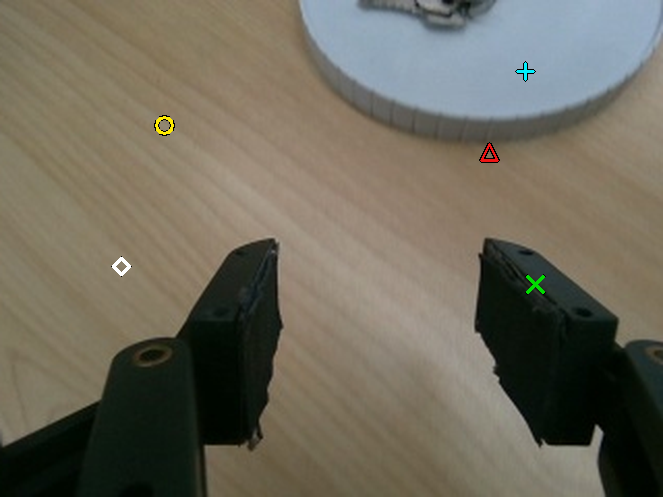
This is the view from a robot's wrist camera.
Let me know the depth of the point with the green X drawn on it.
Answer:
8.0 centimetres.
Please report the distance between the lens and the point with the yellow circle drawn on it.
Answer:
Depth: 21.0 centimetres.
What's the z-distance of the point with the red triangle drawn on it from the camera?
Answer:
Somewhere near 18.7 centimetres.
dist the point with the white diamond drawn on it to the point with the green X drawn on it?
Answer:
Close to 16.1 centimetres.
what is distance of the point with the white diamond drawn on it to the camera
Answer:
I'd say 18.4 centimetres.
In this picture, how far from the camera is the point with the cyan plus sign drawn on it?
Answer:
Depth: 18.6 centimetres.
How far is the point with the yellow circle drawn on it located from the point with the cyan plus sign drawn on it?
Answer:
About 16.1 centimetres apart.
